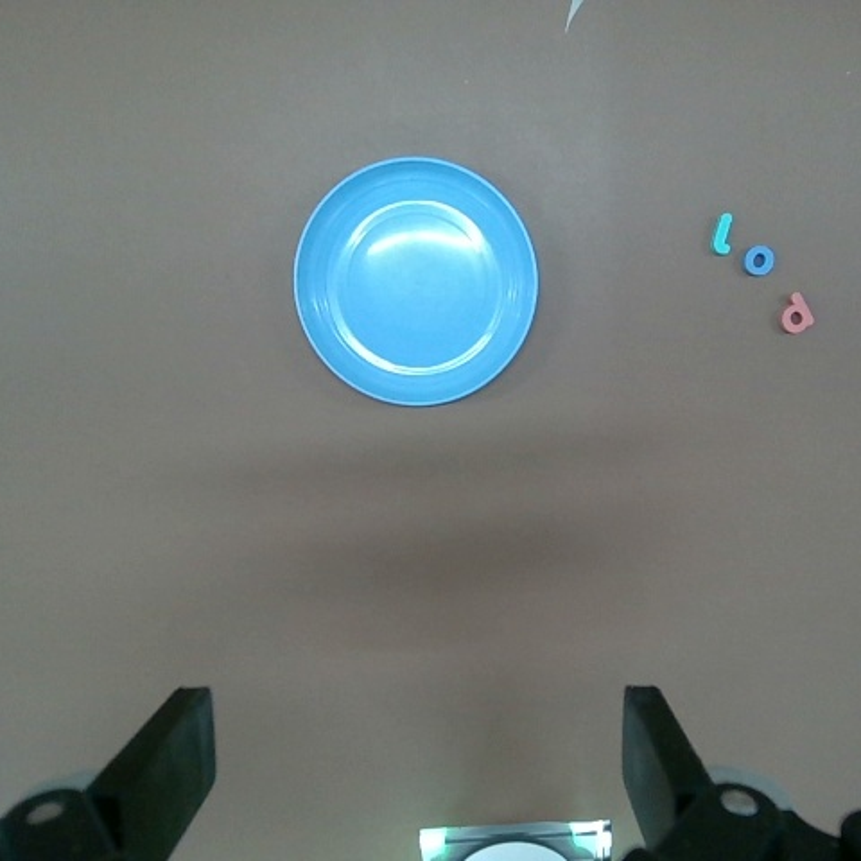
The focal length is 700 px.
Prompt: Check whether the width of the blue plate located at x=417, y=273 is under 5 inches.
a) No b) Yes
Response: a

